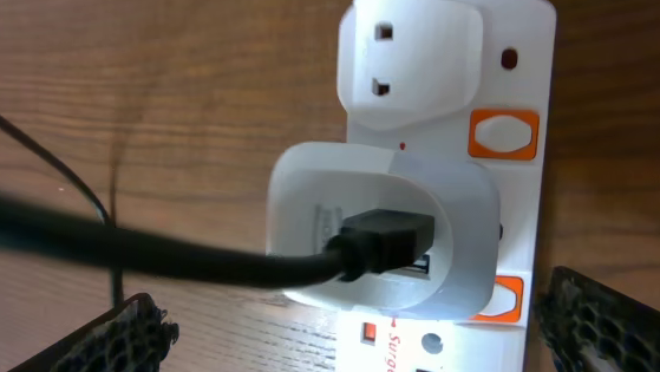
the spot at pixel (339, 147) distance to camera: 11.1 cm.
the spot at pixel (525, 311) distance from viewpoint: 12.6 cm.
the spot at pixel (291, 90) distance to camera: 17.5 cm.
